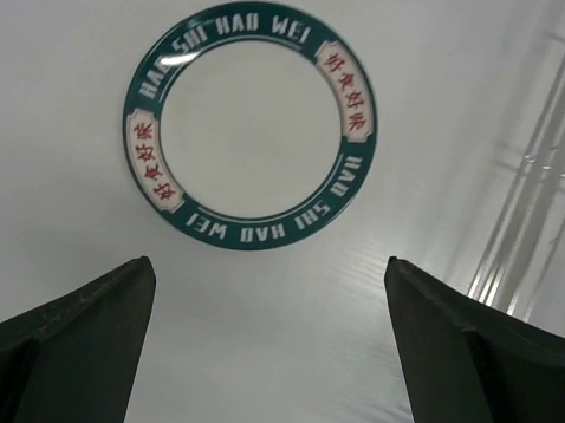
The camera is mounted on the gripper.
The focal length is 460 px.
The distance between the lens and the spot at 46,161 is 34.0 cm.
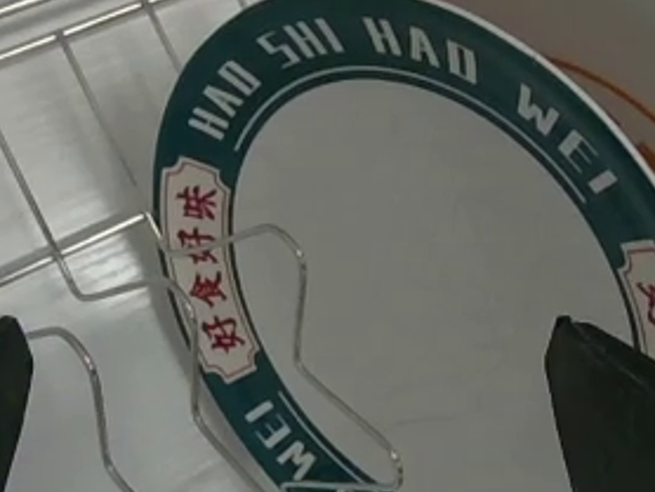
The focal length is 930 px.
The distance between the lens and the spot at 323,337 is 28.1 cm.
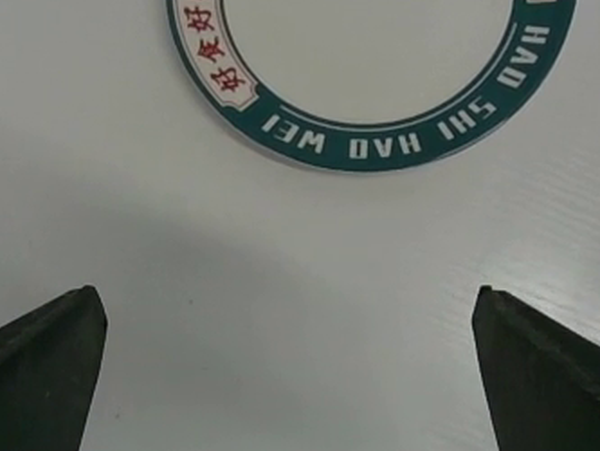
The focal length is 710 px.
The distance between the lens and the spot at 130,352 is 31.2 cm.
